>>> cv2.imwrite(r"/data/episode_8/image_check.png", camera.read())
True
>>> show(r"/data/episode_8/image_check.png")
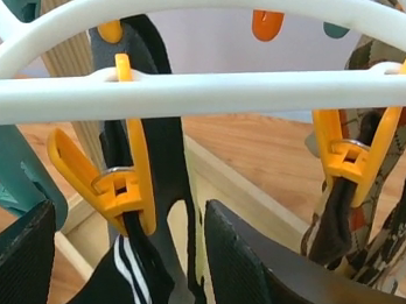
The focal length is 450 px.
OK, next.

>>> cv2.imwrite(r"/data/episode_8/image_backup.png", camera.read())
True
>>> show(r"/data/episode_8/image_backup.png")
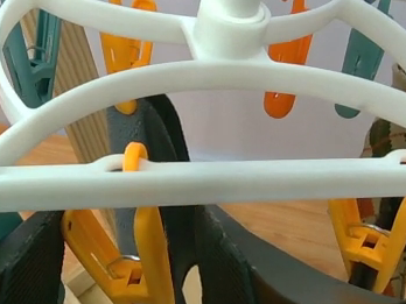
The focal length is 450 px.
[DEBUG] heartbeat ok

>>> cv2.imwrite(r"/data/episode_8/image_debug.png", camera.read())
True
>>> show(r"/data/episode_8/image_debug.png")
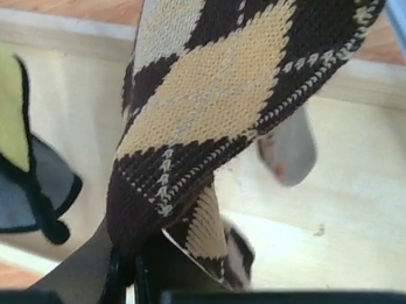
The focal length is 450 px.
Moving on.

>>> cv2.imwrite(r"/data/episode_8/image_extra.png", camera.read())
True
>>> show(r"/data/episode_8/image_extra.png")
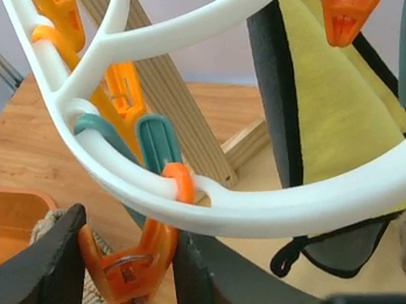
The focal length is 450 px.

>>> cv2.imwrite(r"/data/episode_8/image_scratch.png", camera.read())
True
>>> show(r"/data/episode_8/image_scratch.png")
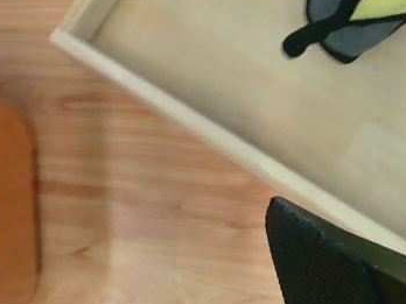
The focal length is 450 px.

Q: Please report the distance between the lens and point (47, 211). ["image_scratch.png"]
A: The distance from the camera to point (47, 211) is 0.462 m.
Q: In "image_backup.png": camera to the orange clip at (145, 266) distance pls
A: The depth of the orange clip at (145, 266) is 0.128 m.
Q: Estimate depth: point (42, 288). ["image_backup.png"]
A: The image puts point (42, 288) at a depth of 0.105 m.
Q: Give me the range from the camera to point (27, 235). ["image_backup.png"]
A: The z-distance from the camera to point (27, 235) is 0.104 m.
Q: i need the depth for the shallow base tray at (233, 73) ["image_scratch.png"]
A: The image puts the shallow base tray at (233, 73) at a depth of 0.460 m.
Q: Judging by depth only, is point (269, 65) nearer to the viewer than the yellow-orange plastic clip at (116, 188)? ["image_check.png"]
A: no
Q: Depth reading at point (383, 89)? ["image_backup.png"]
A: Point (383, 89) is at a depth of 0.150 m.
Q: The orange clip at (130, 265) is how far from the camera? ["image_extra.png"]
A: The range from the camera to the orange clip at (130, 265) is 0.124 m.
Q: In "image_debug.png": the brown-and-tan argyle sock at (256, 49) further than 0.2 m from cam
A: no
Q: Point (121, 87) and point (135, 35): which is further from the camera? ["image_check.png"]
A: Given point (121, 87) and point (135, 35), the farther one from the lens is point (135, 35).
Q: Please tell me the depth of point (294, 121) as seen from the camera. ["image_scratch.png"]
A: The depth of point (294, 121) is 0.447 m.
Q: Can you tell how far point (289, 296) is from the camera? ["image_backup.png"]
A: In camera coordinates, point (289, 296) has a depth of 0.075 m.
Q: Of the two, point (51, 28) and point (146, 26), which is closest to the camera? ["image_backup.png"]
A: Point (51, 28) and point (146, 26) differ in depth, and the closer of them is point (146, 26).
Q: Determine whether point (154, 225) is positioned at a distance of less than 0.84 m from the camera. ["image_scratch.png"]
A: yes
